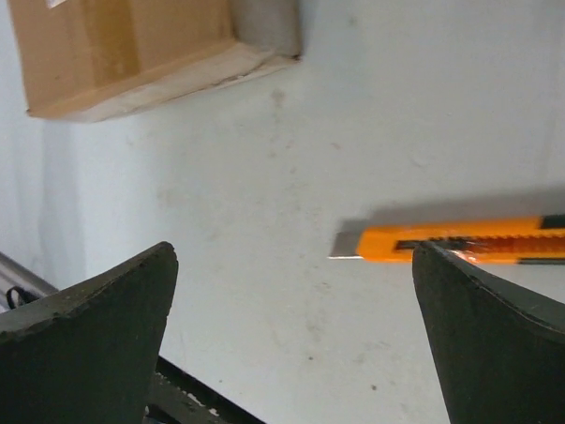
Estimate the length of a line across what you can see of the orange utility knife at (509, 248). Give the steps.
Real span ~ 2.4 cm
Opposite edges: (509, 219), (509, 264)
Apparent span = 264 - 219 = 45 px
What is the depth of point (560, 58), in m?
0.20
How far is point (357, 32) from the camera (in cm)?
25.0
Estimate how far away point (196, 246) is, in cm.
35.3
